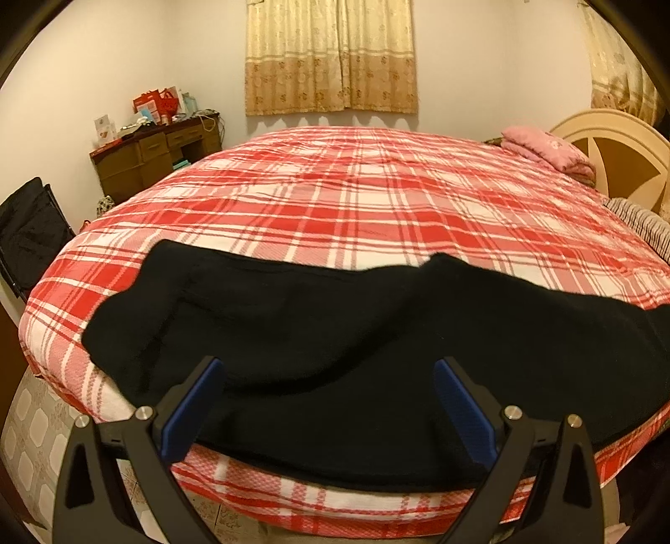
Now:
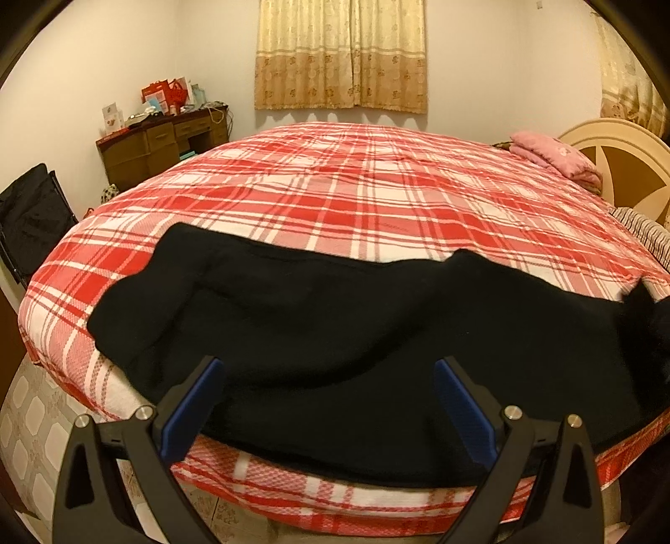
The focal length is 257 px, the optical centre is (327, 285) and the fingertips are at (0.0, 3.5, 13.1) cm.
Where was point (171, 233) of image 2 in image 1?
[156, 250]
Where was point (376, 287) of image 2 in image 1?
[352, 295]
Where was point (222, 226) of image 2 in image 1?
[205, 240]
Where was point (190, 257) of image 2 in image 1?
[174, 273]
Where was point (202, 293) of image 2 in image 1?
[185, 307]
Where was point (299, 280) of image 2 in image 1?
[276, 291]
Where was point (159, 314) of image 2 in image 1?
[146, 328]
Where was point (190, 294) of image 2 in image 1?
[174, 308]
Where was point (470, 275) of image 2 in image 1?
[449, 279]
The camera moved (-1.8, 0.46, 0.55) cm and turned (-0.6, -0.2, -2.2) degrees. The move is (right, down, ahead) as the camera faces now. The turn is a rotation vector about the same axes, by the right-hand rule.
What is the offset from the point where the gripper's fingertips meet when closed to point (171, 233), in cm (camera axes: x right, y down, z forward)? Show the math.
Same point in image 1: (156, 250)
Lens distortion: too large to triangulate
Estimated depth: about 17.7 cm
Right of the camera: about -12.6 cm
Down from the camera: about -4.2 cm
From the fingertips = (right, down, depth) - fingertips = (-12.6, -4.2, 17.7) - (0.0, 3.5, 13.1) = (-12.6, -7.7, 4.6) cm
Would the fingertips close on that exact spot? no
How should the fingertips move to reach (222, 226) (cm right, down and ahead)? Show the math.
Same point in image 1: (205, 240)
Lens distortion: too large to triangulate
Estimated depth: about 24.2 cm
Right of the camera: about -10.7 cm
Down from the camera: about -6.0 cm
From the fingertips = (right, down, depth) - fingertips = (-10.7, -6.0, 24.2) - (0.0, 3.5, 13.1) = (-10.7, -9.5, 11.1) cm
Would the fingertips close on that exact spot? no
